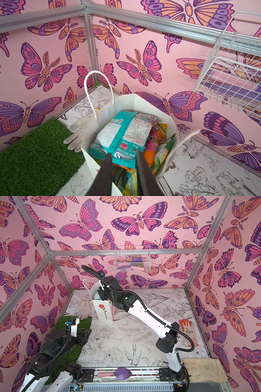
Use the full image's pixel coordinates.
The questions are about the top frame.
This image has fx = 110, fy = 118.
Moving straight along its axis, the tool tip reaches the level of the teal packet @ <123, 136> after 116 mm.
